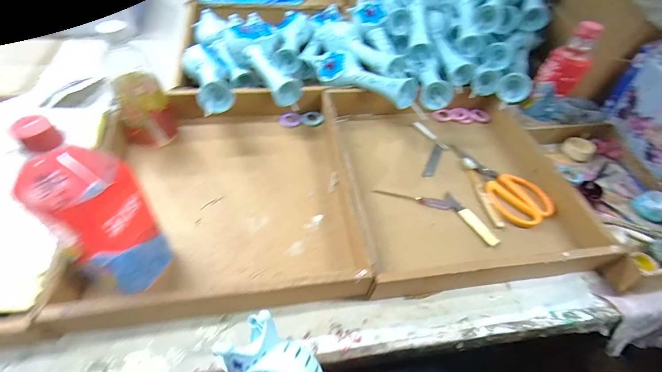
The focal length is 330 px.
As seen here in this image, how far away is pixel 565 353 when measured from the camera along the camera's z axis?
0.759m

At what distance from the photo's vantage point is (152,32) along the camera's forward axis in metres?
0.777

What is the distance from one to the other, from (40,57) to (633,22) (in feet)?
3.609

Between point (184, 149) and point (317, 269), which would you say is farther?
point (184, 149)

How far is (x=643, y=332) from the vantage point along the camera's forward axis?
494mm

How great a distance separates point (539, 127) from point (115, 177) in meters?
0.677

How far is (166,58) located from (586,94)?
2.793 ft

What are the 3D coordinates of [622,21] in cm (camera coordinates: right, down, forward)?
(49.3, -27.9, 56.1)

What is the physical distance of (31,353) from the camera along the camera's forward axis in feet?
1.135

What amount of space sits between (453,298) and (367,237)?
0.137m

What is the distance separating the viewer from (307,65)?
67.5cm

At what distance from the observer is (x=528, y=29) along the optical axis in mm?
678

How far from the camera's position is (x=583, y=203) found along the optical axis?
1.605 ft

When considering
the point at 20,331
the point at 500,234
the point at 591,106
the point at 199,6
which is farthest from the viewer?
the point at 199,6

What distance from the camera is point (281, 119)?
0.610 metres

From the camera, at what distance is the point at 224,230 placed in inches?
18.07

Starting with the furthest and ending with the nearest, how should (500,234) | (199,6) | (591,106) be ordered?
(199,6) > (591,106) > (500,234)

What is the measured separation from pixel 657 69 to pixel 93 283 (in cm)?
86.7

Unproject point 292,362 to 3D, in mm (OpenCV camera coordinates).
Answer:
(-32, 147, 275)

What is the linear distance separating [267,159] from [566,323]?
477mm

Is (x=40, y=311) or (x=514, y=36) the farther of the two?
(x=514, y=36)

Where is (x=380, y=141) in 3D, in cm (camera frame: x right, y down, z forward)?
(8.9, -8.0, 59.8)

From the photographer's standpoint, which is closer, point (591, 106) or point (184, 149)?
point (184, 149)
